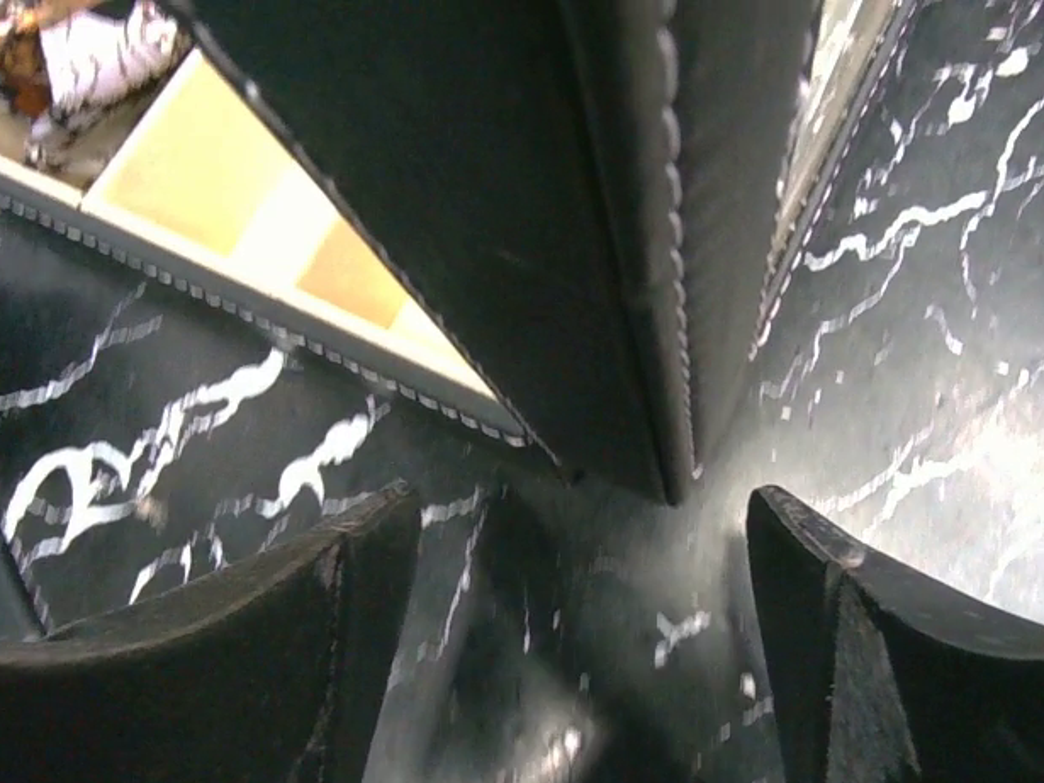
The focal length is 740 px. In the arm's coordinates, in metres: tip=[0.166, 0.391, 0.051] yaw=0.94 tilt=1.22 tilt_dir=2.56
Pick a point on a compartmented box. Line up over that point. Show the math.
Compartmented box: pixel (204, 208)
Where the gripper would land: (603, 533)
Offset right in the picture ≈ -0.108 m
Offset up in the picture ≈ 0.088 m
Picture right, in the arm's axes = (cos(yaw), sin(yaw)) = (cos(0.94), sin(0.94)) = (0.590, 0.808)
Picture up, in the arm's axes = (-sin(yaw), cos(yaw)) = (-0.808, 0.590)
Move = offset right · picture right + offset up · picture up = -0.108 · (0.590, 0.808) + 0.088 · (-0.808, 0.590) = (-0.135, -0.035) m
New position = tip + move = (0.166, 0.391) + (-0.135, -0.035) = (0.031, 0.356) m
Length of the move = √((-0.135)² + (-0.035)²) = 0.139 m
Already lined up (within 0.02 m)? 0.139 ≥ 0.02, so no
